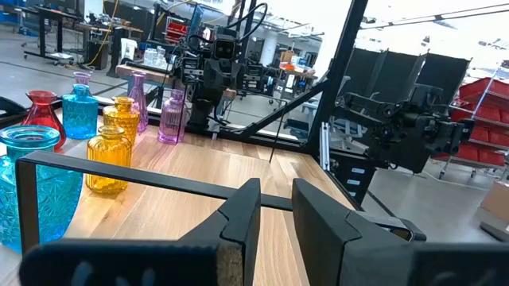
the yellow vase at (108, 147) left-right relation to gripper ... left
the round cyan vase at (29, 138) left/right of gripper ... left
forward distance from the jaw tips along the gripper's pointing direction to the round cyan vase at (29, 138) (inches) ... 6
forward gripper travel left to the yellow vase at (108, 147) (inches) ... 10
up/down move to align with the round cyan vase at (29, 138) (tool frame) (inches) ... 1 down
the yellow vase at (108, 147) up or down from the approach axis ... down
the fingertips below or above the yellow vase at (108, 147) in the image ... below
